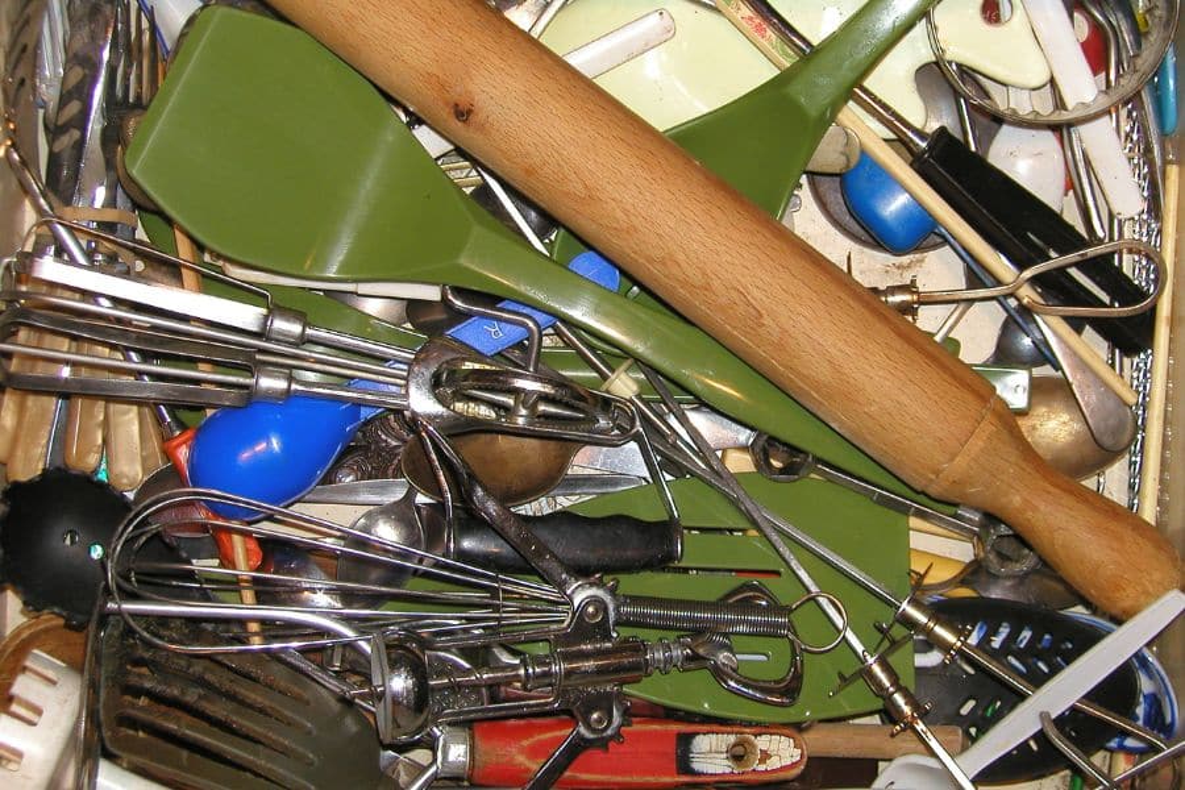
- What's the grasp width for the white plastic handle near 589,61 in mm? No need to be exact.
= 14
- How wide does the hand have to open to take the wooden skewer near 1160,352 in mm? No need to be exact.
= 7
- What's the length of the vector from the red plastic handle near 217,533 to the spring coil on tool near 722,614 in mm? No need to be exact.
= 199
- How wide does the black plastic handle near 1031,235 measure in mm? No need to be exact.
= 25
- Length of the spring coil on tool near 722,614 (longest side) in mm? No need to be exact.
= 88
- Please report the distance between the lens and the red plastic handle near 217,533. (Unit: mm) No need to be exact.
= 662
